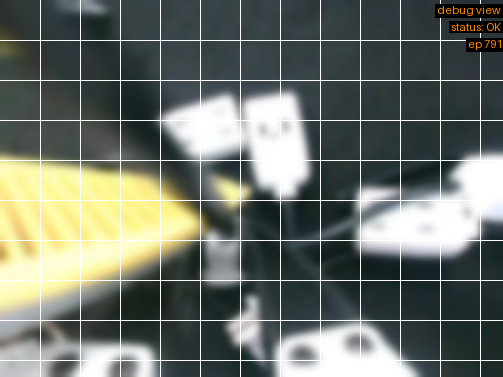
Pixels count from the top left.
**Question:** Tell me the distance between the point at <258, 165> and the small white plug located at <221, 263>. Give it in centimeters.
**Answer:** 6.5 centimetres

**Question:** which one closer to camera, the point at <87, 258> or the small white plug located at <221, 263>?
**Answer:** The point at <87, 258>

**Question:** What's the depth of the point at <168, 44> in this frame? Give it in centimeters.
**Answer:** 21.1 centimetres

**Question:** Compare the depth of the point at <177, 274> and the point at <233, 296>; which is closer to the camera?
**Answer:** The point at <177, 274>

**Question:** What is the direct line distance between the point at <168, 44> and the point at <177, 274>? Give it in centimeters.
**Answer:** 15.8 centimetres

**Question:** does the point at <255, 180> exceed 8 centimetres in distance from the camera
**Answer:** Yes

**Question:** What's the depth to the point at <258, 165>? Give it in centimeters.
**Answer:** 17.8 centimetres

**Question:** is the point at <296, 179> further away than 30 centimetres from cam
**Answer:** No

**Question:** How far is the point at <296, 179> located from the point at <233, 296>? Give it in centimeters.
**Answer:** 6.8 centimetres

